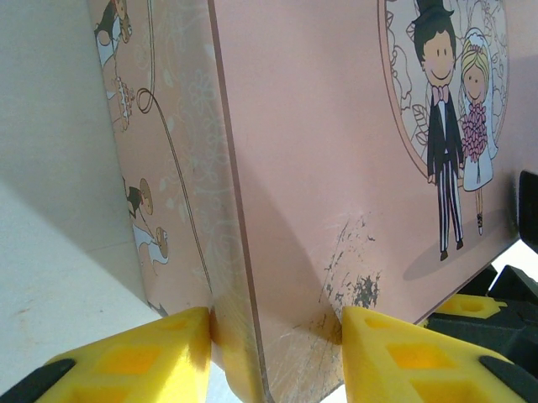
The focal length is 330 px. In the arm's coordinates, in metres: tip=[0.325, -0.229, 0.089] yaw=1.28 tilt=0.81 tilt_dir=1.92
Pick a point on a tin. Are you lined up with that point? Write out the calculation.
Tin: pixel (336, 168)
Spot straight below the gripper: (274, 323)
Gap right in the picture ≈ 0.009 m
Gap up in the picture ≈ 0.043 m
Picture right, in the arm's axes = (cos(yaw), sin(yaw)) = (cos(1.28), sin(1.28)) = (0.287, 0.958)
Picture up, in the arm's axes = (-sin(yaw), cos(yaw)) = (-0.958, 0.287)
Move = gap right × picture right + gap up × picture up = 0.009 × (0.287, 0.958) + 0.043 × (-0.958, 0.287) = (-0.039, 0.021) m
Goal = tip + move = (0.325, -0.229) + (-0.039, 0.021) = (0.286, -0.208) m
Length of the move = √((-0.039)² + 0.021²) = 0.044 m
Lined up (within 0.02 m)? 0.044 ≥ 0.02, so no
